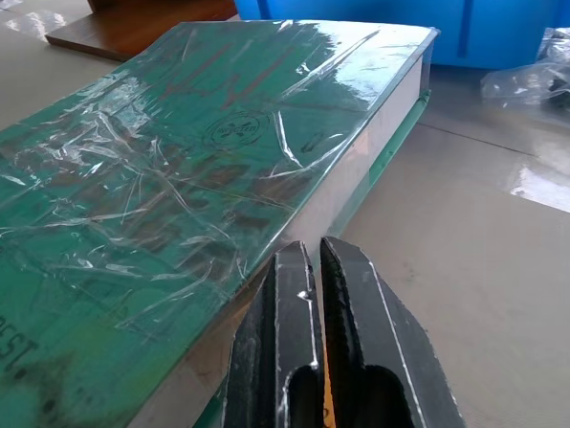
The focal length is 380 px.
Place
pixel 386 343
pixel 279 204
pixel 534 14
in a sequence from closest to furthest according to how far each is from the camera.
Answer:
pixel 386 343
pixel 279 204
pixel 534 14

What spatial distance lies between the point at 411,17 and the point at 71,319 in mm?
234

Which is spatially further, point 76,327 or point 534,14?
point 534,14

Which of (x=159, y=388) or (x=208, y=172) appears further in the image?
(x=208, y=172)

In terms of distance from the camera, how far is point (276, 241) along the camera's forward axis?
0.328 feet

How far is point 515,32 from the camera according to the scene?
0.658 ft

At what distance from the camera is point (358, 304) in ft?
0.228

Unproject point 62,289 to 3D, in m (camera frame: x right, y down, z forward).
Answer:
(-0.062, 0.021, 0.103)

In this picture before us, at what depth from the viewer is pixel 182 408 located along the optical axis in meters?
0.088

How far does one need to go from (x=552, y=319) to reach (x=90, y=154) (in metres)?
0.185

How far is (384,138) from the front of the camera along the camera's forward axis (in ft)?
0.489

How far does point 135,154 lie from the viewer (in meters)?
0.145

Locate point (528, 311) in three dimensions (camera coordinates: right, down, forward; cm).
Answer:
(8.7, 3.5, 13.5)

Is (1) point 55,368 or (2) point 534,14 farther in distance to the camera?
(2) point 534,14

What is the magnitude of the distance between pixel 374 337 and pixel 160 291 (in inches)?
2.24

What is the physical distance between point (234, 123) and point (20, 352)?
0.098 meters

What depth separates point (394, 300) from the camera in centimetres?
7.2

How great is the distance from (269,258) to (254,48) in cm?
13.2

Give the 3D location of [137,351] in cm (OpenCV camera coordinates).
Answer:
(-3.3, 3.1, 8.4)

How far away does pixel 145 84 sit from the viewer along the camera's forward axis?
19.3 centimetres

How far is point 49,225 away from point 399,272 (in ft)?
0.426

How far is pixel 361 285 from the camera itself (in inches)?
2.92

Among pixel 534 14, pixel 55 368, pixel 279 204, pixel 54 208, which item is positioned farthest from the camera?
pixel 534 14
